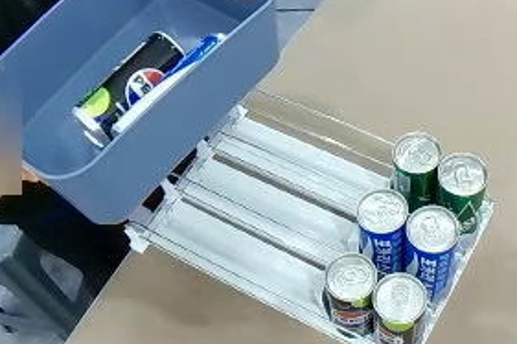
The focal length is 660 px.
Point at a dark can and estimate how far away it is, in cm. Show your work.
Position in the image: (400, 295)
Opposite edges: (376, 315), (424, 315)
Apparent span = 424 - 376 = 48 px
Actual span ≈ 4.5 cm
Depth = focal length * actual span / apparent span = 660 * 4.5 / 48 = 61.9 cm
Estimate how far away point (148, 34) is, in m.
0.663
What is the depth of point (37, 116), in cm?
61.9
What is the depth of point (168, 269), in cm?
79.6
